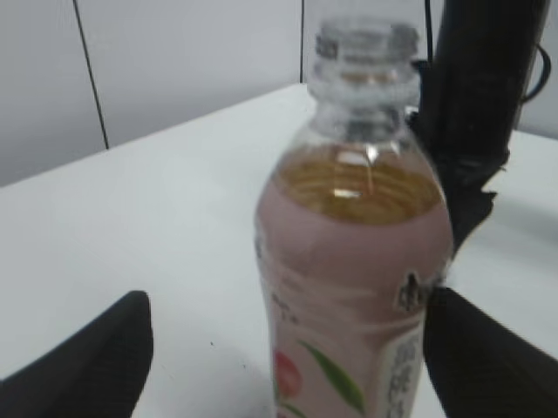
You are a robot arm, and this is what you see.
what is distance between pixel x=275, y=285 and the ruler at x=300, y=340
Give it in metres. No ruler in view, so I can't say.
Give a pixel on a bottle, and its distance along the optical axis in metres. x=287, y=305, 0.127 m
